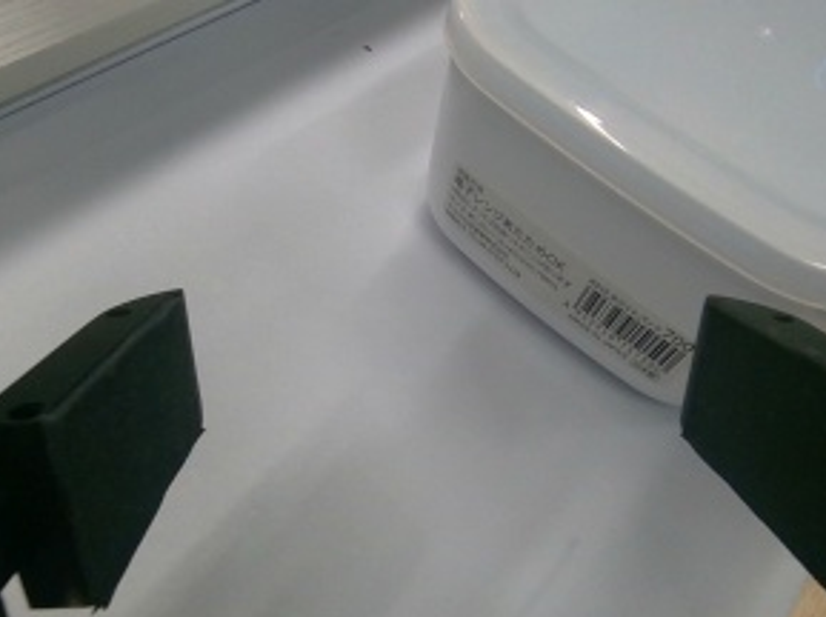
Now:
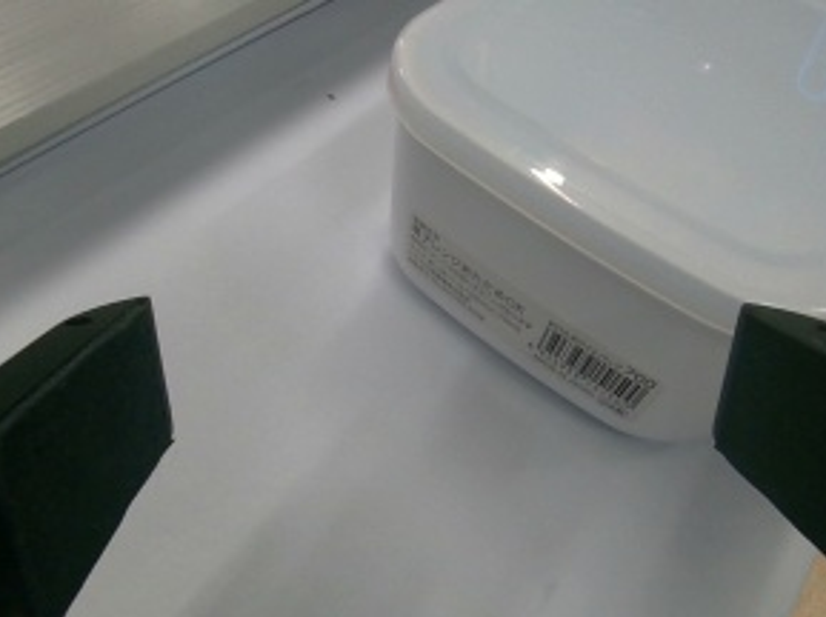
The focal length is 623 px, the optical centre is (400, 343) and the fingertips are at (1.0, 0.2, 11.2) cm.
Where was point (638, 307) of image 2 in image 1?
[687, 266]
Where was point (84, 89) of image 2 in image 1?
[120, 21]
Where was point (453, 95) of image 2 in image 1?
[514, 41]
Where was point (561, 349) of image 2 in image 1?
[599, 309]
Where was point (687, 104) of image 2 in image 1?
[748, 66]
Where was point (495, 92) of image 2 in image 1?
[556, 42]
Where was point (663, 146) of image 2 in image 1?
[724, 107]
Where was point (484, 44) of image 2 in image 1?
out of view
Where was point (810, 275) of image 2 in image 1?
out of view
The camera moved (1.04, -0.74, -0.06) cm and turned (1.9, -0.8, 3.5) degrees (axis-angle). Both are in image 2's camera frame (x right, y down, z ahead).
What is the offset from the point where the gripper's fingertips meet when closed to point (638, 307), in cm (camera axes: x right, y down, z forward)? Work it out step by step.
Same point in image 1: (687, 266)
Lens distortion: small
Corrected for the turn = (687, 266) rotated by (-1.9, 0.8, -3.5) degrees = (692, 269)
Shift in x = 692 - 638 = 54 px
Pixels from centre = 692 - 400 = 292 px
Depth = (focal length × move right - pixels from centre × move ahead) / shift = (623 × 1.04 - 292 × (-0.06)) / 54 = (647.92 - (-17.52)) / 54 = 665.44 / 54 = 12.3 cm
Right of the camera = (x - centre x) × depth / focal length = (638 - 400) × 12.3 / 623 = 4.7 cm
Down from the camera = (y - centre y) × depth / focal length = (307 - 343) × 12.3 / 623 = -0.7 cm
From the fingertips = (right, down, depth) - fingertips = (4.7, -0.7, 12.3) - (1.0, 0.2, 11.2) = (3.7, -0.9, 1.1) cm
Would the fingertips close on that exact spot? maybe
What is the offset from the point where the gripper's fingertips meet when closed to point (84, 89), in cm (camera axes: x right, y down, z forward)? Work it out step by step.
Same point in image 1: (120, 21)
Lens distortion: small
Corrected for the turn = (120, 21) rotated by (-1.9, 0.8, -3.5) degrees = (117, 66)
Shift in x = 117 - 84 = 33 px
Pixels from centre = 117 - 400 = -283 px
Depth = (focal length × move right - pixels from centre × move ahead) / shift = (623 × 1.04 - (-283) × (-0.06)) / 33 = (647.92 - 16.98) / 33 = 630.94 / 33 = 19.1 cm
Right of the camera ≈ -9.8 cm
Down from the camera ≈ -7.9 cm
From the fingertips = (right, down, depth) - fingertips = (-9.8, -7.9, 19.1) - (1.0, 0.2, 11.2) = (-10.8, -8.1, 7.9) cm
Would the fingertips close on that exact spot? no
